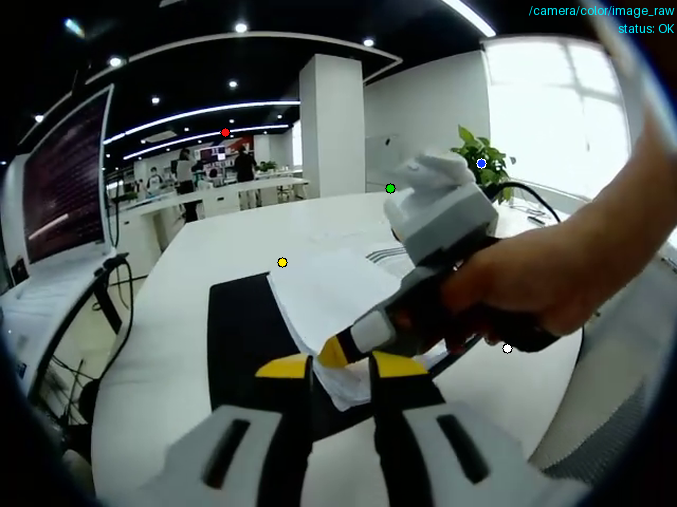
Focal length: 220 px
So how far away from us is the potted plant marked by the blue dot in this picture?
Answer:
About 730 millimetres from the camera.
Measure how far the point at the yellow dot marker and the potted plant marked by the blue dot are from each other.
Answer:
Somewhere around 851 millimetres.
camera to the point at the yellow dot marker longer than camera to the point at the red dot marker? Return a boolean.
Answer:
false
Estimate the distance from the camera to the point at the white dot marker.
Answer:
Maybe 199 millimetres.
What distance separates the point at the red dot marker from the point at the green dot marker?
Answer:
5187 millimetres or so.
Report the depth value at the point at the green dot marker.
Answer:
The camera is 3407 millimetres from the point at the green dot marker.
